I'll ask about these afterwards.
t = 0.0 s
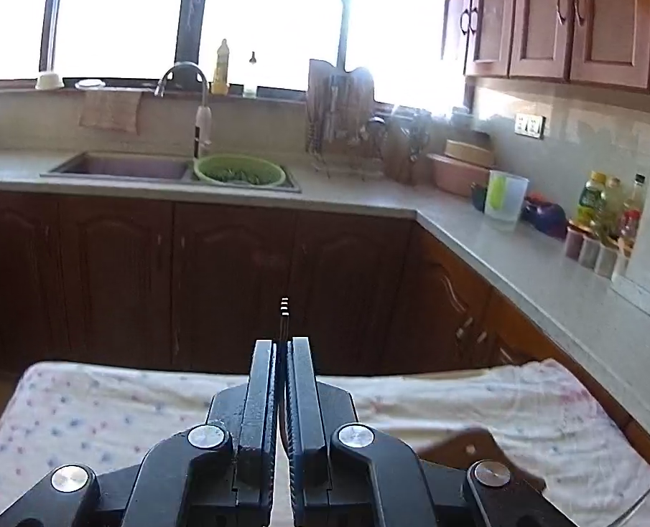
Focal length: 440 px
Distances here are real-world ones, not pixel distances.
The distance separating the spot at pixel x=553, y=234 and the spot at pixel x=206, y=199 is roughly 1.068 m.
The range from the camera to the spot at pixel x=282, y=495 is 0.381 m.
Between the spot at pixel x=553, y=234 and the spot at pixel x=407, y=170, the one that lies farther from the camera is the spot at pixel x=407, y=170.
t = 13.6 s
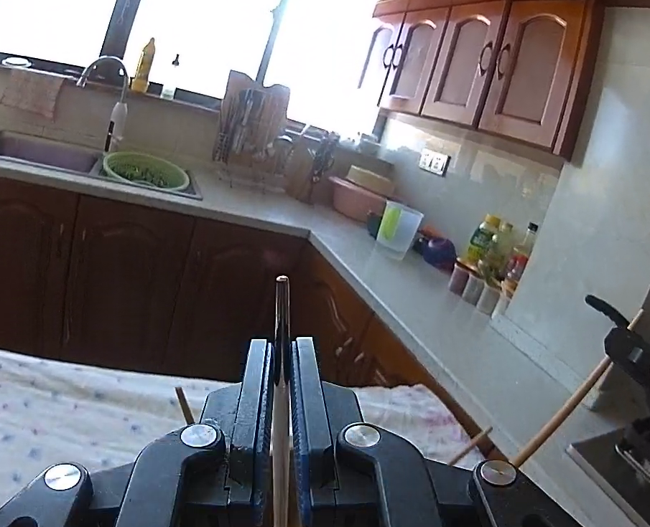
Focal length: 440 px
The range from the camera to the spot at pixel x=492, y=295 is 1.138 m.
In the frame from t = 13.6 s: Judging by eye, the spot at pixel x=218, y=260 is 1.331 m from the camera.
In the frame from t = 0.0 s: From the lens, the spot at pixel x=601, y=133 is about 1.170 m away.
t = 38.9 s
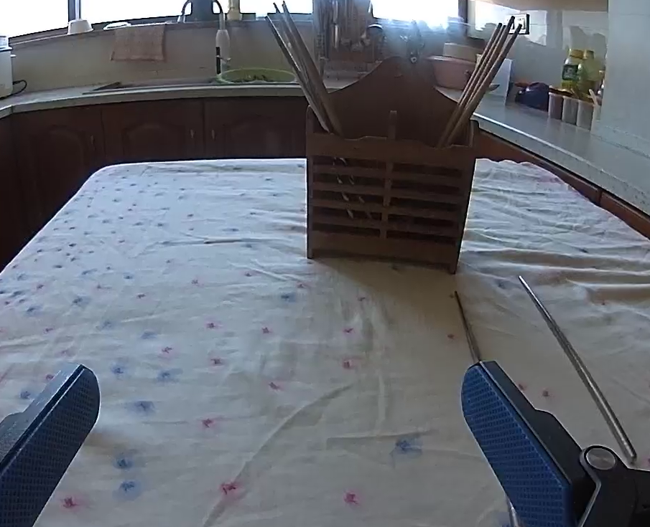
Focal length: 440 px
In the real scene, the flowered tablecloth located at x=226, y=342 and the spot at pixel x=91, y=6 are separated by 2.171 m, point to point.
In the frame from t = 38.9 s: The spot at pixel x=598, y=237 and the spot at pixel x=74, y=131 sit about 1.486 m from each other.
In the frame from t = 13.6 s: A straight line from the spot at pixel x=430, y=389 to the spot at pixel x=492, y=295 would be 0.445 m long.
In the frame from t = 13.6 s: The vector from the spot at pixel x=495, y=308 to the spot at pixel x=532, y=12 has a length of 0.815 m.
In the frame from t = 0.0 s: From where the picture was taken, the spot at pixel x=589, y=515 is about 0.368 m away.
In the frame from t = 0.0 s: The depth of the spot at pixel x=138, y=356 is 1.341 m.
